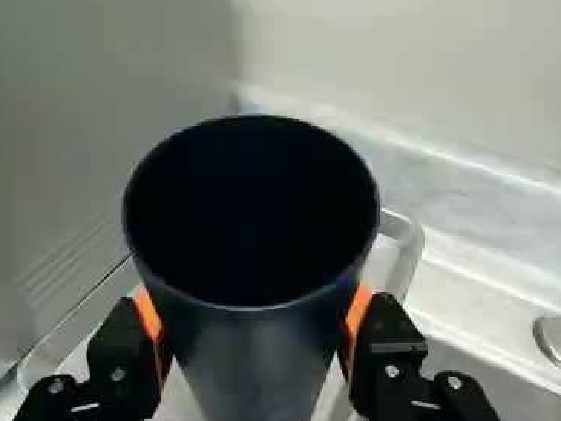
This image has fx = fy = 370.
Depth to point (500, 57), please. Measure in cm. 31.9 cm
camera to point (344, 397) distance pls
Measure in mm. 275 mm
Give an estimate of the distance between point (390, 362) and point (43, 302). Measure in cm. 25.2 cm
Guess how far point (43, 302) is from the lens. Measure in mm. 259 mm
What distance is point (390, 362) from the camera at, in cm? 12.7 cm
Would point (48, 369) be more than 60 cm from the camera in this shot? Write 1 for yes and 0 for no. 0
